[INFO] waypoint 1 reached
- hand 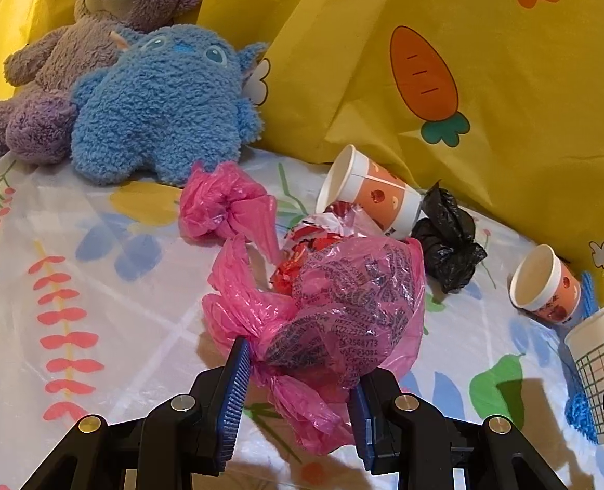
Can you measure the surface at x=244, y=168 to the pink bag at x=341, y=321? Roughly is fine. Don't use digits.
two hundred seventy millimetres
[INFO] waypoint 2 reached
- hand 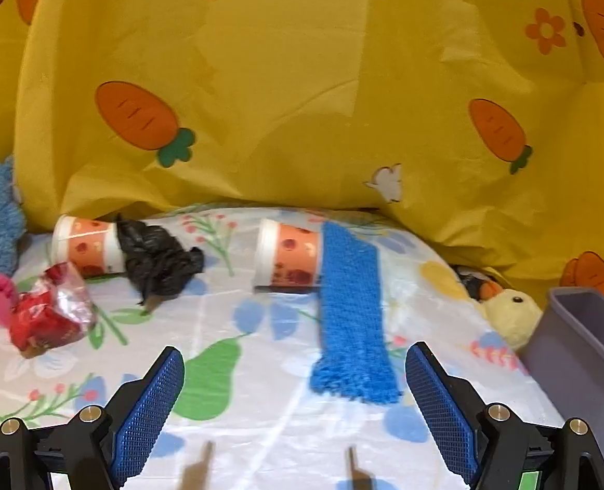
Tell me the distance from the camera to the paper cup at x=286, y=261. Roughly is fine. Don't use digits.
three hundred two millimetres
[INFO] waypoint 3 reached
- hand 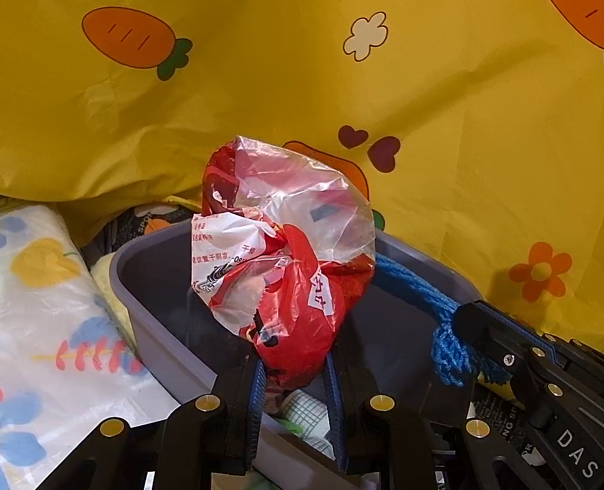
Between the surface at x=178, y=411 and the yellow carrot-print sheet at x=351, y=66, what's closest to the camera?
the surface at x=178, y=411
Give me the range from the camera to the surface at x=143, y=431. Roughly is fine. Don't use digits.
sixty-five millimetres
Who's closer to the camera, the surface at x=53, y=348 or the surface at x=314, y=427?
the surface at x=53, y=348
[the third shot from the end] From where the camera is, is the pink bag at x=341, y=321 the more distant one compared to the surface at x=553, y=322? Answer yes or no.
no
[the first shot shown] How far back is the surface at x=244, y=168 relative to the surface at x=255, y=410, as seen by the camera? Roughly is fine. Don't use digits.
one hundred eighty-three millimetres
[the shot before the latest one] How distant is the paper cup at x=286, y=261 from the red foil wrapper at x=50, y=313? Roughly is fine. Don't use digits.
two hundred thirty millimetres
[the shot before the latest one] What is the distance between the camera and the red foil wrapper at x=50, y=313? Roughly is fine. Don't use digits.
two hundred seven millimetres
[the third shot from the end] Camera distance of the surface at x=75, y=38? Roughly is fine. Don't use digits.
two hundred sixty-six millimetres
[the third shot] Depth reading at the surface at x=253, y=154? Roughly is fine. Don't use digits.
one hundred thirty millimetres
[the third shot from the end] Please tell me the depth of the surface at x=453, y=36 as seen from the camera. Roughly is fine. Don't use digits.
two hundred ninety-four millimetres
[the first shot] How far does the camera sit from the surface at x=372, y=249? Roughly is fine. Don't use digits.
one hundred millimetres
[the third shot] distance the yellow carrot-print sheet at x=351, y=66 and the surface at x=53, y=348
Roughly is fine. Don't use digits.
four hundred eighteen millimetres
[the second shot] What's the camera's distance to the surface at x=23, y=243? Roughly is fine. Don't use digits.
three hundred seventeen millimetres
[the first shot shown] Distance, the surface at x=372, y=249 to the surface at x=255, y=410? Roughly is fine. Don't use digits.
one hundred millimetres
